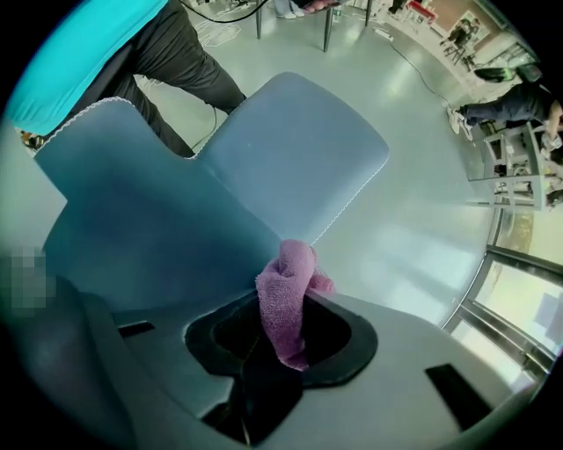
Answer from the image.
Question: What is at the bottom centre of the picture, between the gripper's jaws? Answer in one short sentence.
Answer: It is a bunched-up purple cloth.

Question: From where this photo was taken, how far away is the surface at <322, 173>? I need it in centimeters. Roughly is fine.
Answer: 28 cm

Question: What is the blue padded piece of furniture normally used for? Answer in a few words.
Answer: Sitting on

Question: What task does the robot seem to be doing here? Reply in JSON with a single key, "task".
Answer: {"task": "wiping a chair with a cloth"}

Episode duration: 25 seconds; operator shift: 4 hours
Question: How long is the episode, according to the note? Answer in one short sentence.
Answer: The episode lasts 25 seconds.

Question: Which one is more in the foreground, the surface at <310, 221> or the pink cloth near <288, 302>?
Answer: the pink cloth near <288, 302>

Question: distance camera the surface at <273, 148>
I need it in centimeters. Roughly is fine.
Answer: 28 cm

